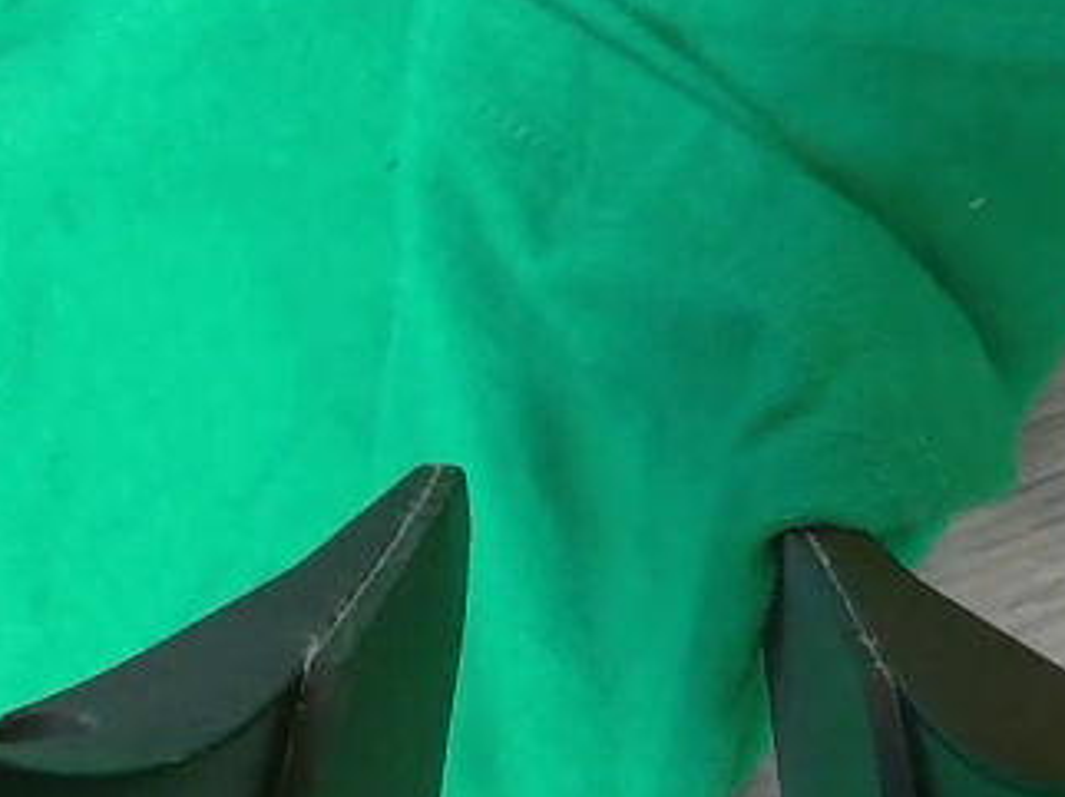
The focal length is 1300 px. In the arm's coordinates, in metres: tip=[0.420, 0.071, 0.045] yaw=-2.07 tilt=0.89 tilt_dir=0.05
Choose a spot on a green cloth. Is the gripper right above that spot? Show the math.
Green cloth: pixel (210, 44)
Going straight down, the gripper lands at: (678, 482)
Offset right in the picture ≈ -0.086 m
Offset up in the picture ≈ 0.058 m
Picture right, in the arm's axes = (cos(yaw), sin(yaw)) = (cos(-2.07), sin(-2.07)) = (-0.479, -0.878)
Picture up, in the arm's axes = (-sin(yaw), cos(yaw)) = (0.878, -0.479)
Move = offset right × picture right + offset up × picture up = -0.086 × (-0.479, -0.878) + 0.058 × (0.878, -0.479) = (0.092, 0.048) m
Target = tip + move = (0.420, 0.071) + (0.092, 0.048) = (0.512, 0.119) m
Distance to move = √(0.092² + 0.048²) = 0.104 m
Lined up (within 0.02 m)? 0.104 ≥ 0.02, so no
